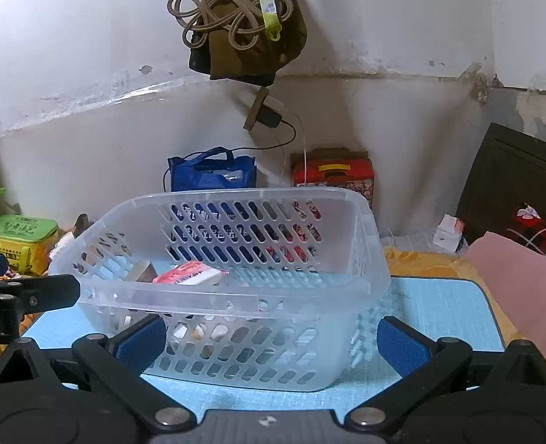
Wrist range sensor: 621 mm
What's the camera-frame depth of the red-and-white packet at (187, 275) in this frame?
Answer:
0.297 metres
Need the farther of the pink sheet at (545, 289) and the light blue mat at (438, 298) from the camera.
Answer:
The pink sheet
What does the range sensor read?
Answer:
The wrist range sensor reads 621 mm.
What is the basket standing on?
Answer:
A light blue surface
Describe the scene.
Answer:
A translucent plastic basket with slotted sides stands on a light blue surface, with a few items inside it. Behind it, a blue bag and a red bag or case rest near a worn white wall, with a dark bag hanging above. Black gripper fingers with blue pads are visible along the bottom.
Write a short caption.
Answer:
A gripper faces a clear plastic basket in a cluttered room.
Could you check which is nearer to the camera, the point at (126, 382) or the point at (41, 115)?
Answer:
The point at (126, 382)
